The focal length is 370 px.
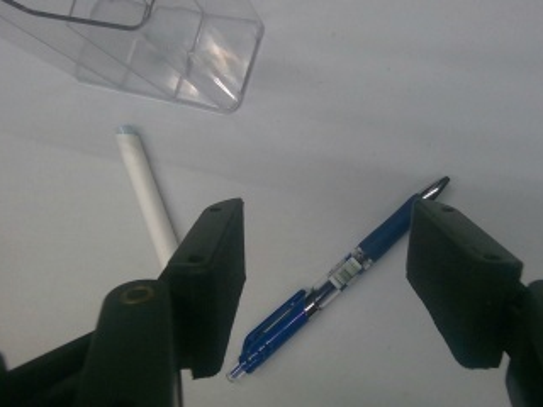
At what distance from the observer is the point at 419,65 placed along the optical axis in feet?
0.610

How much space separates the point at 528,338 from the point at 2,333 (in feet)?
0.965

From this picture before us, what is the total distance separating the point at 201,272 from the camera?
0.230ft

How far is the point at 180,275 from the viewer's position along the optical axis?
7.0 centimetres

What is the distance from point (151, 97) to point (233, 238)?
6.92 inches

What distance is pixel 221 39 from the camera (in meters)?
0.225

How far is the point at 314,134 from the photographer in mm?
199

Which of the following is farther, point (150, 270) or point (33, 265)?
point (33, 265)

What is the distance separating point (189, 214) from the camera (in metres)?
0.216

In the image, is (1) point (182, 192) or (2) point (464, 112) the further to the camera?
(1) point (182, 192)

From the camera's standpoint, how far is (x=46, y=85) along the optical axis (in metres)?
0.263

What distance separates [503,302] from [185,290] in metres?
0.061

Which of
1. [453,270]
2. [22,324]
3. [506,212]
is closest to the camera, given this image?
[453,270]

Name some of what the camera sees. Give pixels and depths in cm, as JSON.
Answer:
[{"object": "blue pen", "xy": [336, 280], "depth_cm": 17.8}]

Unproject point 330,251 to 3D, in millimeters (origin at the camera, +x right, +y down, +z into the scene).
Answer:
(30, 25, 189)

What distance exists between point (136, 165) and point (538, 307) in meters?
0.205

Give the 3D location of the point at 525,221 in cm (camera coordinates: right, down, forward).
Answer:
(11.7, 0.8, 16.3)

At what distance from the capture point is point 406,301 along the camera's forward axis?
17.6 centimetres
